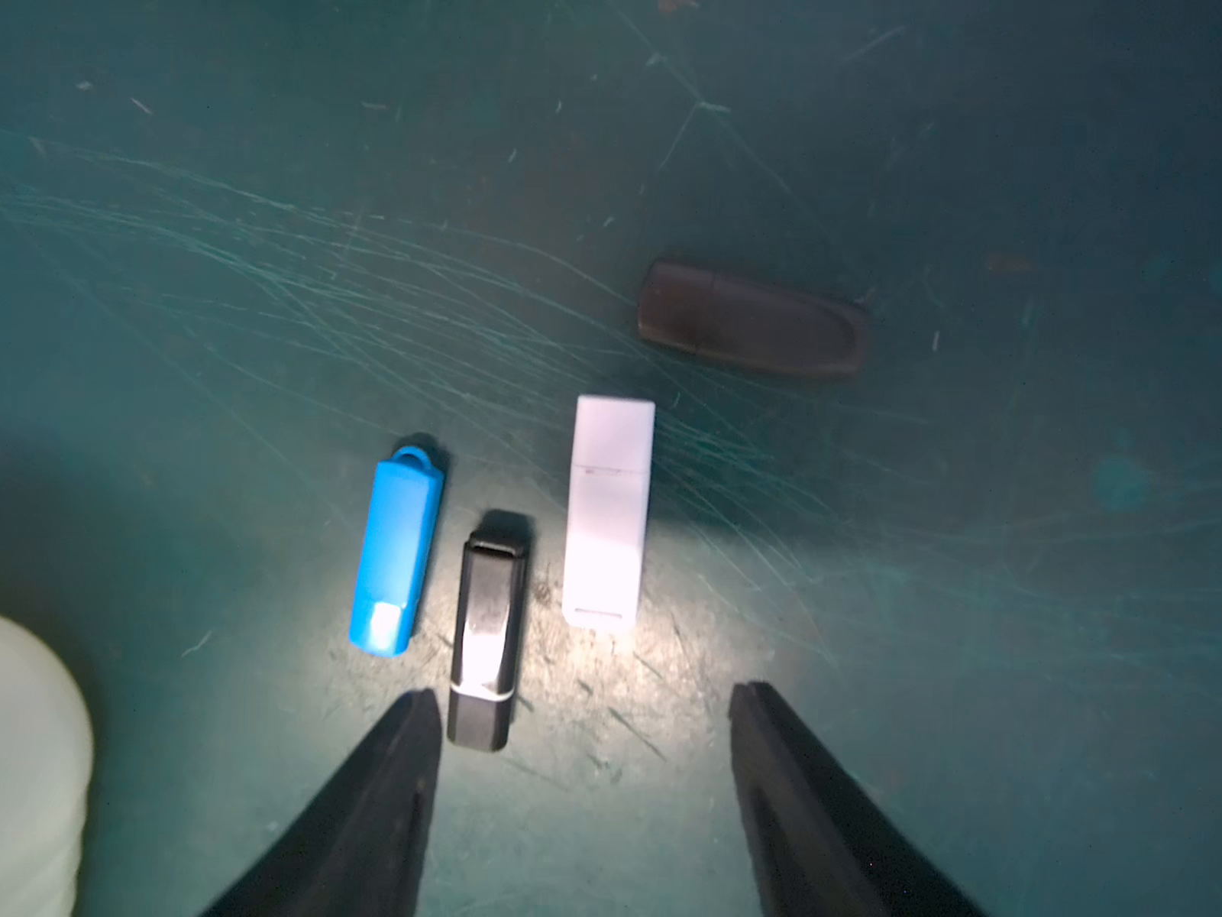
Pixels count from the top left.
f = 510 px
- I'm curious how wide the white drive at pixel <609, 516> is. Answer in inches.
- 0.8 inches
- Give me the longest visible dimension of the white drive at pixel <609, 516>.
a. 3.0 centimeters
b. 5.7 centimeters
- b
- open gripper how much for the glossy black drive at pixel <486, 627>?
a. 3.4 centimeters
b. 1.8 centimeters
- b
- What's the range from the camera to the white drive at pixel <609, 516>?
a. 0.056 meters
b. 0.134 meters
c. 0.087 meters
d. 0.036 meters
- b
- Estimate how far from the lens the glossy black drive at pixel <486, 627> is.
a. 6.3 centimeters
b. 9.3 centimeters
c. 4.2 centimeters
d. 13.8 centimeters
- d
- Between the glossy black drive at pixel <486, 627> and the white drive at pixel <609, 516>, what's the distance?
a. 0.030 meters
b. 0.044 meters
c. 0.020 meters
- b
